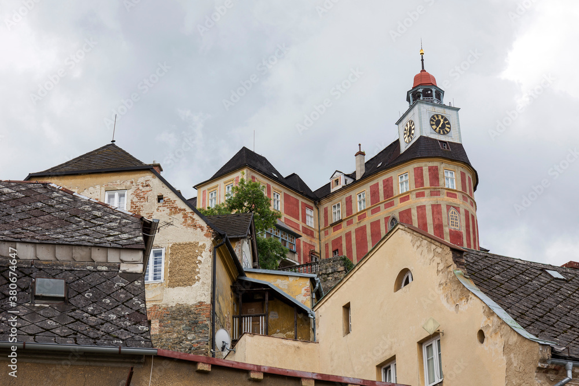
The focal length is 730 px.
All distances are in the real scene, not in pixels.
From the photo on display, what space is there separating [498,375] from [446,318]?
2.02 metres

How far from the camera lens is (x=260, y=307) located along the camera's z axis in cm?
2423

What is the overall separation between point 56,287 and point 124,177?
49.0 feet

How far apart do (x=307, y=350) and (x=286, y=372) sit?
913cm

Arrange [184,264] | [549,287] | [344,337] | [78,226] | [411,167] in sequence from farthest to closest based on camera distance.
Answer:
[411,167], [184,264], [344,337], [549,287], [78,226]

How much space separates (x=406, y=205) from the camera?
50.8 metres

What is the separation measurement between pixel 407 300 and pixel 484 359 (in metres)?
3.09

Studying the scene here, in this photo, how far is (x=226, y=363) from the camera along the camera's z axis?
10414 millimetres

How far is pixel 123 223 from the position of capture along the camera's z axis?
1202 cm

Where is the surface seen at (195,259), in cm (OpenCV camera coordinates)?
(-284, 201, 2195)

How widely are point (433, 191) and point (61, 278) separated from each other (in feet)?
139

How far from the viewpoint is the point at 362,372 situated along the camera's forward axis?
17156mm

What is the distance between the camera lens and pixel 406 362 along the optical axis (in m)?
15.4

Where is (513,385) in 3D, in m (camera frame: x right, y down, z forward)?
(3.74, 3.20, 12.14)

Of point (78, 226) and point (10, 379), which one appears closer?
point (10, 379)

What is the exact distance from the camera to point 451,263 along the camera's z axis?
48.4 ft

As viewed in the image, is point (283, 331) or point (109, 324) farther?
point (283, 331)

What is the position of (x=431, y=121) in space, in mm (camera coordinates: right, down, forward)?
(11053, -5583, 56625)

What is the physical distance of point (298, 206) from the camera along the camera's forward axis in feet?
183

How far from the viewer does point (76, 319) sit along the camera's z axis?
959 cm

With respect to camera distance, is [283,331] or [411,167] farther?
[411,167]

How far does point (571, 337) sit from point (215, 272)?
452 inches

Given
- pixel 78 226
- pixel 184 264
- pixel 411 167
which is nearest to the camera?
pixel 78 226
